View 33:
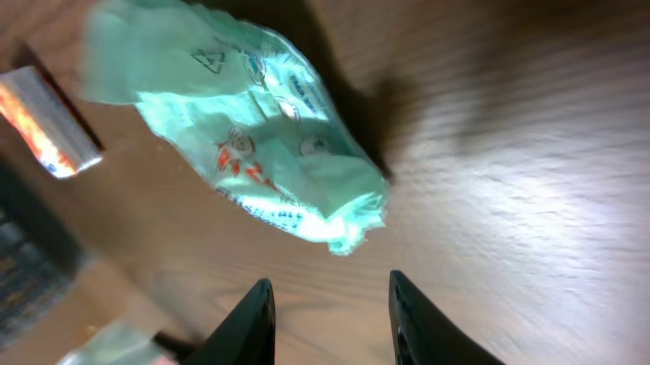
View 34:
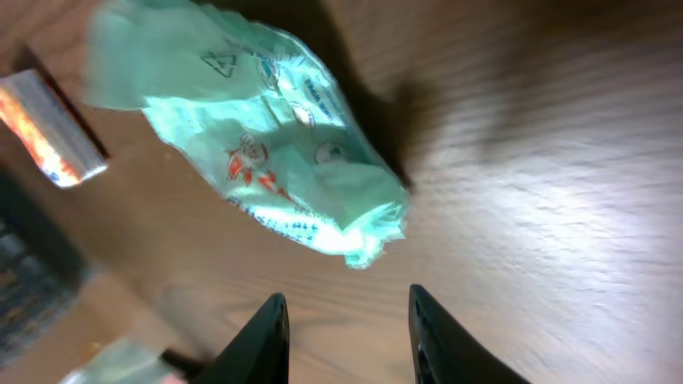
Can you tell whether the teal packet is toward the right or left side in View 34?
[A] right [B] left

B

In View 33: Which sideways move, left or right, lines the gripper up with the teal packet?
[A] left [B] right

A

